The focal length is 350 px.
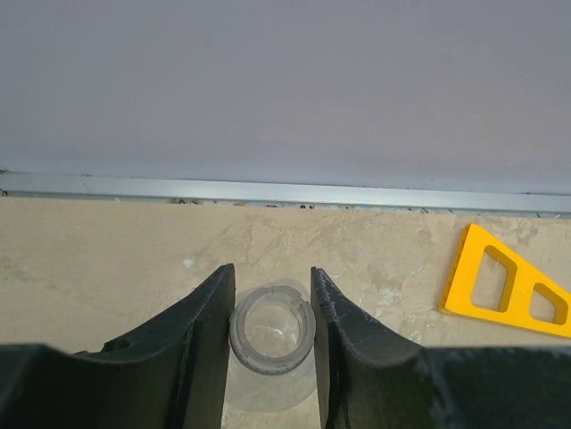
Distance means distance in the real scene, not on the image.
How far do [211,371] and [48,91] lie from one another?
265 millimetres

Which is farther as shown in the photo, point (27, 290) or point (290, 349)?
point (27, 290)

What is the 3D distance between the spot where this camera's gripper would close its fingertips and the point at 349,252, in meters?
0.207

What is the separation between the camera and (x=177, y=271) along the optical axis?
0.327m

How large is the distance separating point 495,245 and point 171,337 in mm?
347

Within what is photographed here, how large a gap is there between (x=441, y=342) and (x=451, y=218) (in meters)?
0.127

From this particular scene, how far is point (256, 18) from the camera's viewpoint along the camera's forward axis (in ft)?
0.658

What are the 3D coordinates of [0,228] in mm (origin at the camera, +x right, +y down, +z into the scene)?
(-282, 11, 333)

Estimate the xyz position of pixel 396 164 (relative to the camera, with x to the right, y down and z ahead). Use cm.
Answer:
(10.4, -5.2, 34.2)

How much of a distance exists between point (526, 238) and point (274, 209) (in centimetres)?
26.7

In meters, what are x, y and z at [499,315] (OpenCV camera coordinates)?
(0.189, 0.089, 0.313)

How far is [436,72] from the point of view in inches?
9.26

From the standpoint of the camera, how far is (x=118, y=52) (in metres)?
0.225

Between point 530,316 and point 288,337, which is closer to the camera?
point 288,337

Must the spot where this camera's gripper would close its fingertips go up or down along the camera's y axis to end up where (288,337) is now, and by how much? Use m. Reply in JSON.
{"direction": "down", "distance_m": 0.018}

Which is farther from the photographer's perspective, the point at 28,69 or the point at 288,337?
the point at 28,69

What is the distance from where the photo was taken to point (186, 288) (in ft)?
1.055

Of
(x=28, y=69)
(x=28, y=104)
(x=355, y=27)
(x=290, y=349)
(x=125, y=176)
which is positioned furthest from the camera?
(x=125, y=176)

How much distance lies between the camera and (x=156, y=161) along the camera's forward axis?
1.137ft

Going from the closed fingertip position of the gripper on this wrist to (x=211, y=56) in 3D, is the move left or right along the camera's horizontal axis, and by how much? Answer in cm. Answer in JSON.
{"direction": "left", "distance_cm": 4.4}

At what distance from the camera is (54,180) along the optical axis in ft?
1.188

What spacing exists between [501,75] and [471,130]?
6.0cm

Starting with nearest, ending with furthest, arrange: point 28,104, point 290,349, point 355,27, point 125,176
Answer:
point 290,349 < point 355,27 < point 28,104 < point 125,176

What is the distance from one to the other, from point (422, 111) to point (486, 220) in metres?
0.167

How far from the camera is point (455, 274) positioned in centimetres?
32.6

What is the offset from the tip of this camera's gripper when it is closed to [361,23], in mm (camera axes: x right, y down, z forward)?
(50, -138, 54)

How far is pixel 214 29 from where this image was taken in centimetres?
20.7
